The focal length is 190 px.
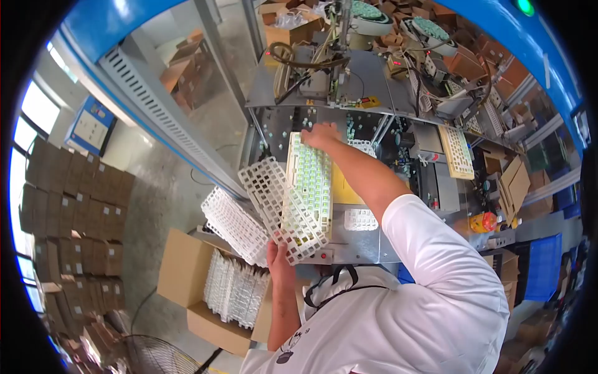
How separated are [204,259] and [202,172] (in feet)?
2.11

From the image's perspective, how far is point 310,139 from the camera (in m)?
0.53

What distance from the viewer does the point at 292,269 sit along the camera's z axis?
45.6 centimetres

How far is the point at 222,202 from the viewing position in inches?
29.42

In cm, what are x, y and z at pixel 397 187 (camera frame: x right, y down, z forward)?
(17.0, -0.5, 31.6)

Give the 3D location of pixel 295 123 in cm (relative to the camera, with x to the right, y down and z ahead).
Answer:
(-3.8, -31.9, 87.8)

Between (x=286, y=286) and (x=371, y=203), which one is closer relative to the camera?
(x=371, y=203)

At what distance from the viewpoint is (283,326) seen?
0.39 metres

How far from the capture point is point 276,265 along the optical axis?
441 millimetres

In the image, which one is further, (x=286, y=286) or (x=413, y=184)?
(x=413, y=184)

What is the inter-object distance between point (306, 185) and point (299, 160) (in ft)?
0.27

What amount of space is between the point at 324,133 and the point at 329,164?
10.4cm

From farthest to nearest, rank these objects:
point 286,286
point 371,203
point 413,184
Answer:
point 413,184, point 286,286, point 371,203

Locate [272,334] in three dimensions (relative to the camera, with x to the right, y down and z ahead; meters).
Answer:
(-0.077, 0.363, 0.380)

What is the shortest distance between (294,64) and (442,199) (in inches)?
30.31

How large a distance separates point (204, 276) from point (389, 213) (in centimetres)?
102.1

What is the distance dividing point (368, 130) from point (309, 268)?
984 millimetres

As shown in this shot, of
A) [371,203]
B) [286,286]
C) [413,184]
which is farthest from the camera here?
[413,184]

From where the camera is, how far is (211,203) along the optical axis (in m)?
0.75

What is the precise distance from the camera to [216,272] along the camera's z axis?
0.85 metres

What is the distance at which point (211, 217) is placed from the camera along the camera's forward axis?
0.73m

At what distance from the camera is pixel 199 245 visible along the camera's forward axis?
33.32 inches
